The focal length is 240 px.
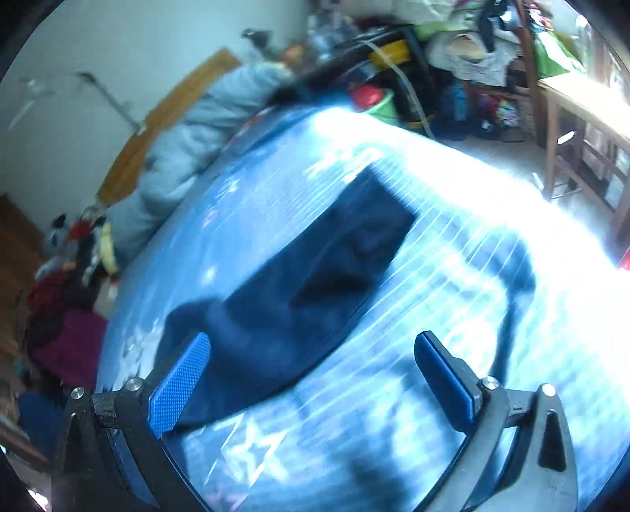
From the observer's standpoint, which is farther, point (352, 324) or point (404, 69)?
point (404, 69)

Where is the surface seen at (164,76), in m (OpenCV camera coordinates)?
(-1.000, -1.257, 1.058)

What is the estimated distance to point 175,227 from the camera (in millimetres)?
826

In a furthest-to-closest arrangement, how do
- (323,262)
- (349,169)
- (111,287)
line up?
(111,287) → (349,169) → (323,262)

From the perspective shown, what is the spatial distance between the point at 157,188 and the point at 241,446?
1.159 meters

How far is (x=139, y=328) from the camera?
21.77 inches

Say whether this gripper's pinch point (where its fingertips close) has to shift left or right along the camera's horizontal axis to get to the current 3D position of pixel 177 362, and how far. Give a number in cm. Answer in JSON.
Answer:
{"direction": "left", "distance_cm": 5.5}

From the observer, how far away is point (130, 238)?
110.6 centimetres

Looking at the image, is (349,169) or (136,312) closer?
(349,169)

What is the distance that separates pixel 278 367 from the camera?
0.765ft

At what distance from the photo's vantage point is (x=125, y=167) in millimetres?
1311

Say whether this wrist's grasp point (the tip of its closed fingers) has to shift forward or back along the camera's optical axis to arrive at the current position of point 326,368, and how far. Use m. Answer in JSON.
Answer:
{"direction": "forward", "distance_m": 0.078}

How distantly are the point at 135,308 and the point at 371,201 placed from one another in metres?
0.818

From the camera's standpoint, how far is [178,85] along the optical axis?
113.7 centimetres

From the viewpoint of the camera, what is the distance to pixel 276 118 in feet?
2.677

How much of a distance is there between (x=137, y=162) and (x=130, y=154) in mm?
85

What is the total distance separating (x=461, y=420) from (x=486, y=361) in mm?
106

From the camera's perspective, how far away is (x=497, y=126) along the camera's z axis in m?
0.868

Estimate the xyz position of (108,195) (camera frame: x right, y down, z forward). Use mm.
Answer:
(-1614, -527, 1367)

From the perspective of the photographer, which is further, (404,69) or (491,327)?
(404,69)

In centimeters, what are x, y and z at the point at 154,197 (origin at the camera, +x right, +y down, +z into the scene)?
(-76.7, -31.3, 97.8)

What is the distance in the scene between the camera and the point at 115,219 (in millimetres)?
1082

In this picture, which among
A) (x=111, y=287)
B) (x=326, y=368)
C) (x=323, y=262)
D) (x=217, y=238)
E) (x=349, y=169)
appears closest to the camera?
(x=326, y=368)

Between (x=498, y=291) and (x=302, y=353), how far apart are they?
0.190 m

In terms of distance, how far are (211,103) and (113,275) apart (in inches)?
50.79

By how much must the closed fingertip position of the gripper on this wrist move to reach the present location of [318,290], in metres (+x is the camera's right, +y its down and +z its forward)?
(0.007, -0.006, 0.131)

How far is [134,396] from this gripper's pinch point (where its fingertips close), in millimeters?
96
